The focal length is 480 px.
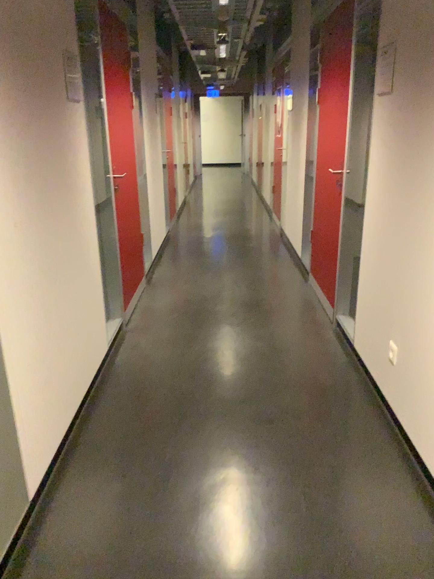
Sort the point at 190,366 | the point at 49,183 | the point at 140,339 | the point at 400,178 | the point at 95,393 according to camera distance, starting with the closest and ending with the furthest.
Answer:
the point at 49,183
the point at 400,178
the point at 95,393
the point at 190,366
the point at 140,339

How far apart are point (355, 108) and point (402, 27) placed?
865 mm

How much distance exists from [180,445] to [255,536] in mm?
587

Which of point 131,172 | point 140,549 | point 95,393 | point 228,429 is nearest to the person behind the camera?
point 140,549

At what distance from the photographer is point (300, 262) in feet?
14.9

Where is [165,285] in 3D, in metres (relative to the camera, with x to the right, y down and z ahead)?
(-0.46, 0.02, 4.32)

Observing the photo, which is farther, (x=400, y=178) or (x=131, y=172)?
(x=131, y=172)

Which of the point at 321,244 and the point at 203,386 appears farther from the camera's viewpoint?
the point at 321,244

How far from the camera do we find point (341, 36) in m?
3.07

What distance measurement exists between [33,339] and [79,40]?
1566mm

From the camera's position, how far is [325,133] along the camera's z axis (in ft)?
11.5

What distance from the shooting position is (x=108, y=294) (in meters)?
3.09

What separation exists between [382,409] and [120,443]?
4.20 feet

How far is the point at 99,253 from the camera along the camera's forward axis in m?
2.87

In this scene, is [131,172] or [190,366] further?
[131,172]

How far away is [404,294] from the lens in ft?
6.74

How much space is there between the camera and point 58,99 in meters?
2.10

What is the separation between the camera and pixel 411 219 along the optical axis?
197cm

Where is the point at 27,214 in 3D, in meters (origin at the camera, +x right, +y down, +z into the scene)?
(-0.68, -0.25, 1.73)

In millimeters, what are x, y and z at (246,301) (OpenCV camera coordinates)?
(247, 144, 3908)

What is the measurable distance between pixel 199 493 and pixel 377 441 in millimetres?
855

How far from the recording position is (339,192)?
11.1 feet

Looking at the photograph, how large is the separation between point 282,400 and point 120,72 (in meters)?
2.49
